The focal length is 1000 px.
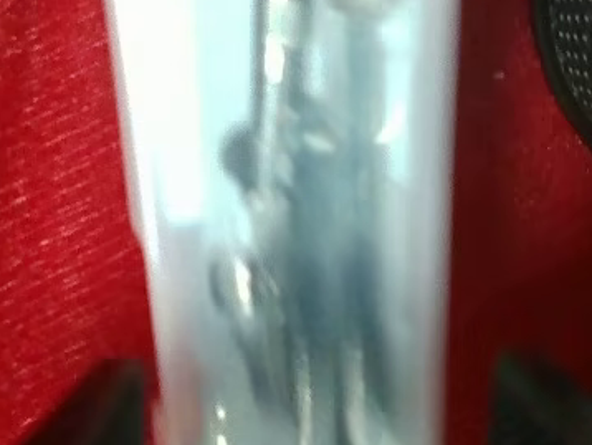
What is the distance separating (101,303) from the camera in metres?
0.17

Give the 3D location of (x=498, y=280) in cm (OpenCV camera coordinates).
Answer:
(3.5, 1.0, 17.4)

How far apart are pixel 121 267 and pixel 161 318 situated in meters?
0.01

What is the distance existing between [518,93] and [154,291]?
68 millimetres

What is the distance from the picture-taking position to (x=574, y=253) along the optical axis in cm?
17.6

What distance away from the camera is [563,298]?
177mm

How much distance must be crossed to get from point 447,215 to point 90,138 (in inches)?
2.39

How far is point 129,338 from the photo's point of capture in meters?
0.17

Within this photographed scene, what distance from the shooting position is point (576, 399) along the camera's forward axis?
0.11m

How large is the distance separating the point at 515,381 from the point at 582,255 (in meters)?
0.07

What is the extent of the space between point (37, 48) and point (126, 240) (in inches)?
1.34

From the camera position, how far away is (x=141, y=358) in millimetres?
170

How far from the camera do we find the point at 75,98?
0.520 ft

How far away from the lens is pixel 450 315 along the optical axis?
0.17m

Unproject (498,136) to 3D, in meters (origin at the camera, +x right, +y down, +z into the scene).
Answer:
(0.034, -0.014, 0.168)

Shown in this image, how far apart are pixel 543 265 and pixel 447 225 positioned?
0.02 meters

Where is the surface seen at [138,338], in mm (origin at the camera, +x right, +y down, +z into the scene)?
(-27, 19, 169)

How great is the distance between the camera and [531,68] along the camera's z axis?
166 mm
